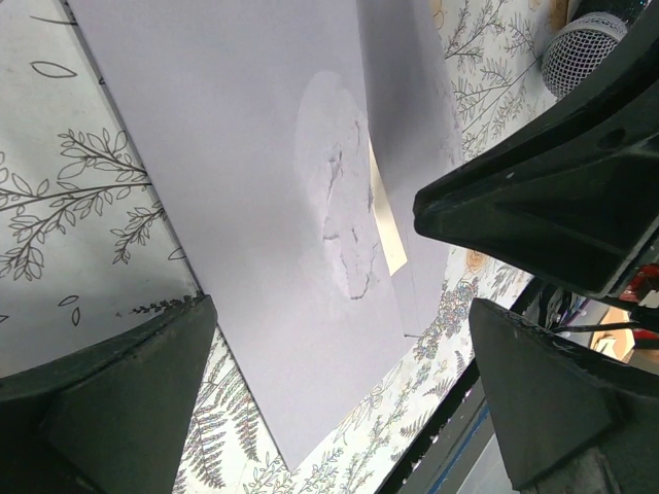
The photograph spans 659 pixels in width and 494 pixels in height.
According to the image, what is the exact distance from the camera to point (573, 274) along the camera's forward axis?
0.171m

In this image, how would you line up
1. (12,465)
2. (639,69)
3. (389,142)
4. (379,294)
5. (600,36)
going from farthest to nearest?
1. (600,36)
2. (379,294)
3. (389,142)
4. (639,69)
5. (12,465)

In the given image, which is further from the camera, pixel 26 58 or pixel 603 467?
pixel 26 58

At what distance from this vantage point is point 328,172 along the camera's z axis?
17.6 centimetres

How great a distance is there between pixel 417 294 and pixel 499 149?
0.348ft

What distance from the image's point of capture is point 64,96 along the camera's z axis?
0.352ft

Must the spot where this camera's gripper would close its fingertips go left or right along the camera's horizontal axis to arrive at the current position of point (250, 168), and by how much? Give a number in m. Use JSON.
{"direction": "left", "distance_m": 0.029}

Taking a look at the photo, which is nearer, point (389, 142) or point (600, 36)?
point (389, 142)

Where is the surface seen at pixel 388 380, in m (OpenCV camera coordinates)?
(0.036, 0.081, 0.266)

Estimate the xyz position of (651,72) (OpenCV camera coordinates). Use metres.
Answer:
(0.110, -0.059, 0.146)

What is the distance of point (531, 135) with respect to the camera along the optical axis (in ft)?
0.554

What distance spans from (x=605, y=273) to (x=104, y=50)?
17.8 cm

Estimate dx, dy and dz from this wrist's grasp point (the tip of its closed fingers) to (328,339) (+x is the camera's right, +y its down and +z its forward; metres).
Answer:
(-0.003, 0.023, 0.058)

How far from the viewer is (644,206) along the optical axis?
14.6 cm

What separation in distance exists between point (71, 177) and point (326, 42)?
96mm

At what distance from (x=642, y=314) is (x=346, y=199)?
0.411 m

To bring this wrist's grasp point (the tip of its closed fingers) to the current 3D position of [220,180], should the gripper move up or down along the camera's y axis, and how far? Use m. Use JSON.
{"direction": "up", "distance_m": 0.042}

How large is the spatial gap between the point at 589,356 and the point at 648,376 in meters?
0.013

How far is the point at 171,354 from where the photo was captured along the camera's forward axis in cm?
11.5

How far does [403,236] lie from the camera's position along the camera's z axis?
0.749 feet

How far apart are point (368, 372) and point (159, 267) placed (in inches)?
5.63

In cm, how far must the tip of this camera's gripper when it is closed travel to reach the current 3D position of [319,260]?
4.1

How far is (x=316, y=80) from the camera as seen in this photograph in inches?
6.26

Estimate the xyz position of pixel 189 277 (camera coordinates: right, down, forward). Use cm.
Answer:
(-4.6, 1.0, 14.6)

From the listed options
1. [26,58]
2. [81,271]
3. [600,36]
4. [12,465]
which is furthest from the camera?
[600,36]

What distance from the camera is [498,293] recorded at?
0.362 m

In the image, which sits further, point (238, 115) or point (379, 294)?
point (379, 294)
